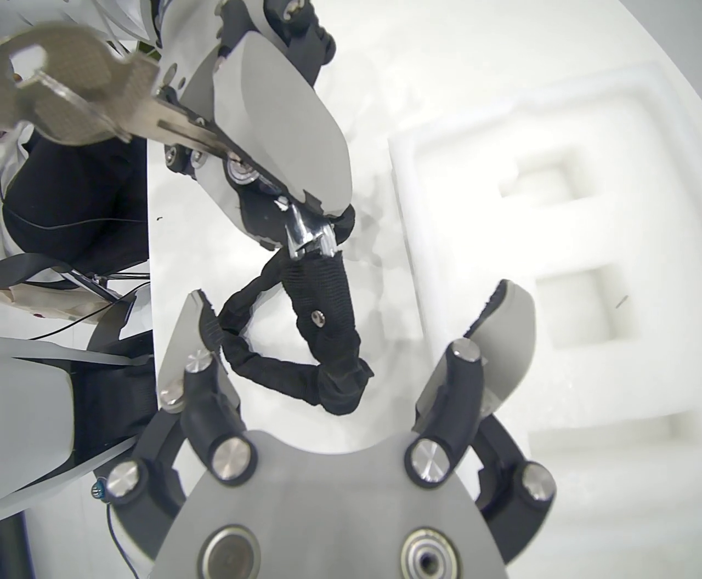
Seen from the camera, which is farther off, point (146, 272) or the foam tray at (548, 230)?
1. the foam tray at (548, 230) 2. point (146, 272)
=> 2
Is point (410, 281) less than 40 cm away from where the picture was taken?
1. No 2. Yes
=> 2
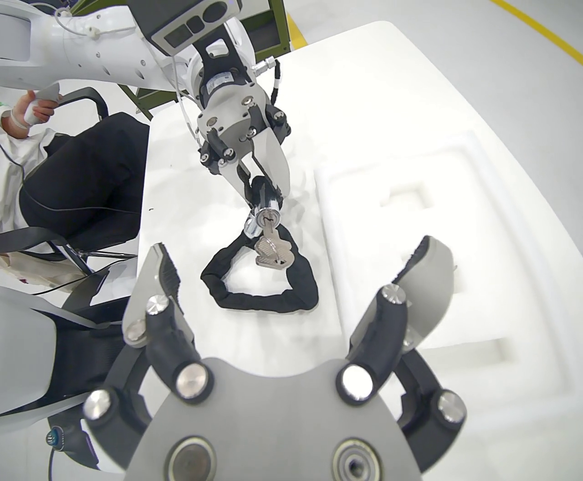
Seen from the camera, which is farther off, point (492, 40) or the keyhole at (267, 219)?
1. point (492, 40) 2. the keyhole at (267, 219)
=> 1
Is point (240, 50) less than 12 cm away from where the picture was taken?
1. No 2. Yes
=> 1
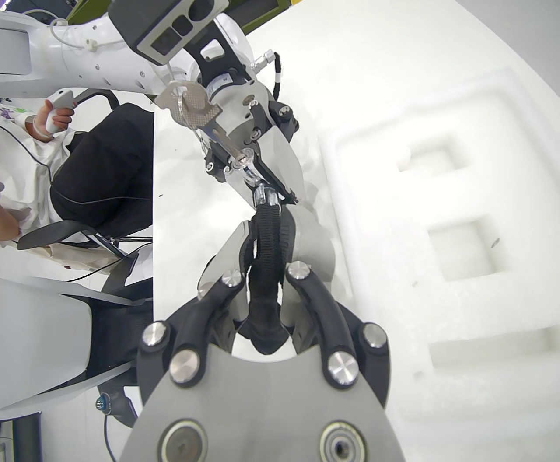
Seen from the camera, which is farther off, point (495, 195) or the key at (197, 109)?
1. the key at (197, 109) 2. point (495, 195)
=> 2
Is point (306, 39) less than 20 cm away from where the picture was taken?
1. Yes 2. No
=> 2
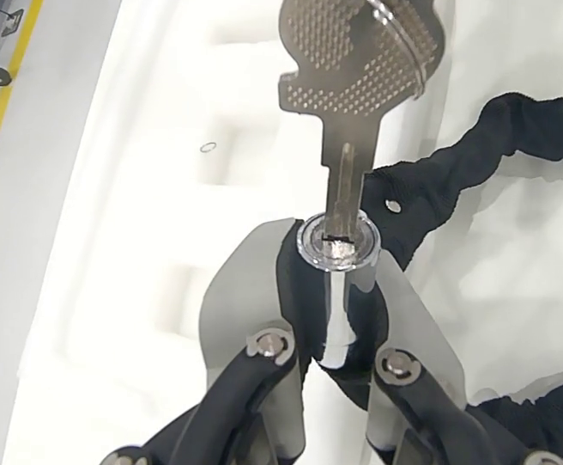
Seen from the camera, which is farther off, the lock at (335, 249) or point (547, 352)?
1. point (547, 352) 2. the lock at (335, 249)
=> 1
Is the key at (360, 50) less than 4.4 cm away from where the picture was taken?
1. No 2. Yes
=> 1
